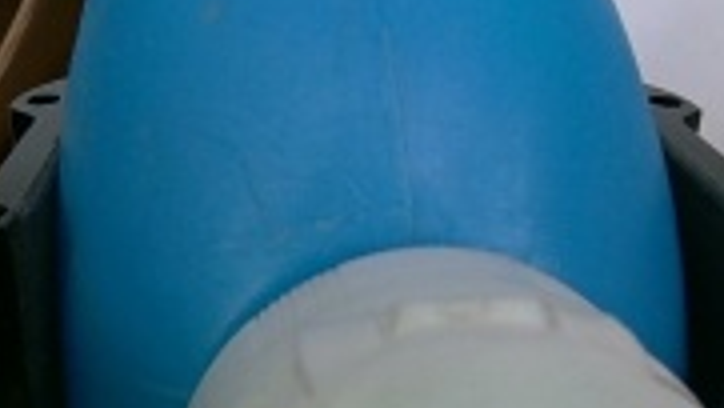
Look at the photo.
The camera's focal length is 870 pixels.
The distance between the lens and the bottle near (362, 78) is 7.8 cm.
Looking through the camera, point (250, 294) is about 7.5 cm away.
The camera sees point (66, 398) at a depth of 8.9 cm.
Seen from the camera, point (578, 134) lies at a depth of 8.4 cm.
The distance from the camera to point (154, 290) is 7.8 cm.
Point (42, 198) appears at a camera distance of 8.3 cm.
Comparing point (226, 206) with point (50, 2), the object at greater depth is point (50, 2).
